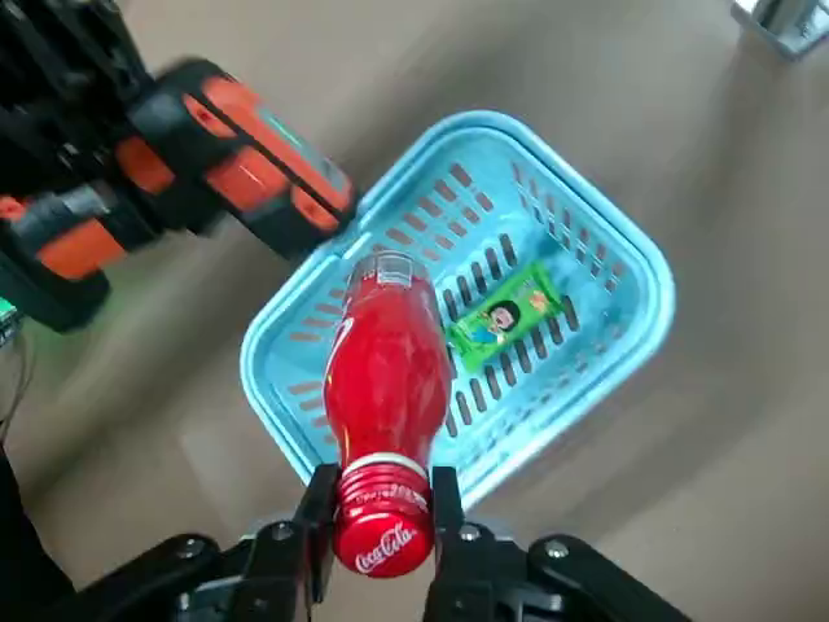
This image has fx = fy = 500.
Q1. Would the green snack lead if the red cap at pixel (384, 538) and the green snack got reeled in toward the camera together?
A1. no

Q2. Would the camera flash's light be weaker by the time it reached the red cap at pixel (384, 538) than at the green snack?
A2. no

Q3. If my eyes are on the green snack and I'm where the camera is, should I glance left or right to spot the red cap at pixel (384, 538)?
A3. left

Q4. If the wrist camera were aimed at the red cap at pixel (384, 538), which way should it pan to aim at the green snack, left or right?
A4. right

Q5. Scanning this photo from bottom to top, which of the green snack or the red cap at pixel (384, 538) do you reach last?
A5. the green snack

